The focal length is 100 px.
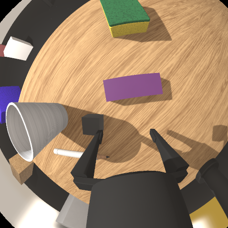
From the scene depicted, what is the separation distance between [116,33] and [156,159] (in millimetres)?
245

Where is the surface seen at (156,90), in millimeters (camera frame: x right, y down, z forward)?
(59, -33, 122)

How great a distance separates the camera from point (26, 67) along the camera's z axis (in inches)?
33.39

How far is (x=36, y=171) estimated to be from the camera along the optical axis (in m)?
1.23

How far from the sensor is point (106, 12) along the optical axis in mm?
89

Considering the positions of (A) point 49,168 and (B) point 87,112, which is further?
(A) point 49,168

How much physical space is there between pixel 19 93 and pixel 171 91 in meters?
1.64

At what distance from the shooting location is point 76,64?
0.488ft

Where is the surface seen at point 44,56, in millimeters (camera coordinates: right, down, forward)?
(-165, -134, 153)

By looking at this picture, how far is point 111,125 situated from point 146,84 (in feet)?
0.28

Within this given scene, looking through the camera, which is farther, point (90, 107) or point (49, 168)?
point (49, 168)

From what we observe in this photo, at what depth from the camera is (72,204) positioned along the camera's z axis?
588 mm

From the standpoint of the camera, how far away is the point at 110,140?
0.17m

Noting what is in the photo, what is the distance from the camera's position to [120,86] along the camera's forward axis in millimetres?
128

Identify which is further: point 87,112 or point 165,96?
point 87,112

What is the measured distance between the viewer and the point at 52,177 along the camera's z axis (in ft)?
0.74

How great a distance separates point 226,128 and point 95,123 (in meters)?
0.34
